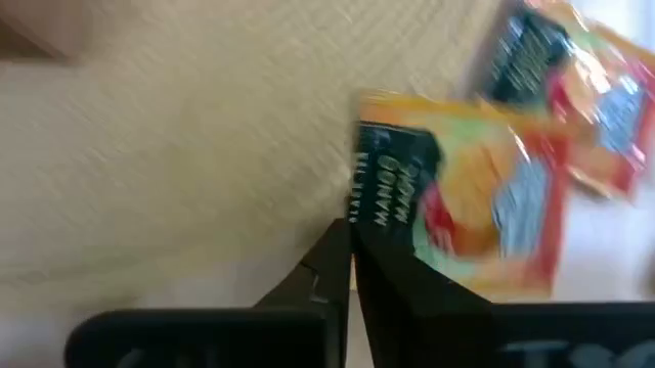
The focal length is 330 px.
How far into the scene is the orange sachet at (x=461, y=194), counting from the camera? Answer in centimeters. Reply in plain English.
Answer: From the viewpoint of this photo, the orange sachet at (x=461, y=194) is 11.4 centimeters away.
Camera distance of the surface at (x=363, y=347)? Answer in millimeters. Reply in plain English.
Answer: The surface at (x=363, y=347) sits 107 millimeters from the camera.
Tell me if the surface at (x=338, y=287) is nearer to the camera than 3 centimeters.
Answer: No.
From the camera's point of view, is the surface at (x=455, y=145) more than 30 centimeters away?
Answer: No.
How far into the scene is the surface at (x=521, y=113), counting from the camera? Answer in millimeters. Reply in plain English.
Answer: Seen from the camera, the surface at (x=521, y=113) lies at a depth of 120 millimeters.
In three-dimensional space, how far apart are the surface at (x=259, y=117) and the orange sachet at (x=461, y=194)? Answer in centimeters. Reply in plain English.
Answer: The vector from the surface at (x=259, y=117) to the orange sachet at (x=461, y=194) has a length of 7.2 centimeters.
